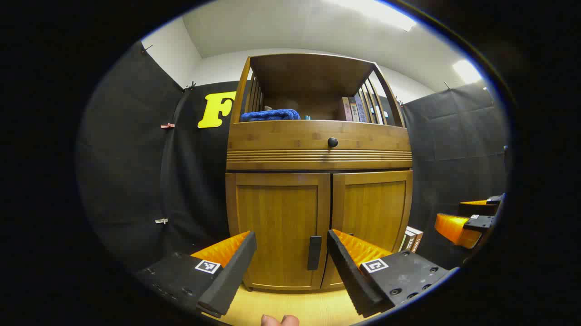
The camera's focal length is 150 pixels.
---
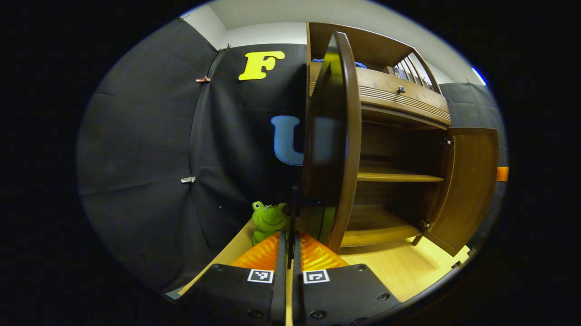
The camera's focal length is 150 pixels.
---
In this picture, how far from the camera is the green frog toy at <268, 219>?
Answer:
50.3 cm
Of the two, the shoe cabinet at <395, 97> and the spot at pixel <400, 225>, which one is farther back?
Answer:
the spot at pixel <400, 225>
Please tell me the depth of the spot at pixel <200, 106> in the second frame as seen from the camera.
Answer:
71.1 cm
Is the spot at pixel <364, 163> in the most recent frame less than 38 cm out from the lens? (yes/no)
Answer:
no
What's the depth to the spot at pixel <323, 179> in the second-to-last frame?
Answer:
36.1 cm
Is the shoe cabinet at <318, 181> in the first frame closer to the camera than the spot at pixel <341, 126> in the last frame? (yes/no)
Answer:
no
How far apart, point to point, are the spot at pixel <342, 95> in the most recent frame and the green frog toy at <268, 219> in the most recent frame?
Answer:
51.6 cm
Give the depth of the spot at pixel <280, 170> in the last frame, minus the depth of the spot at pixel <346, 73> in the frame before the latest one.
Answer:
28.4 cm
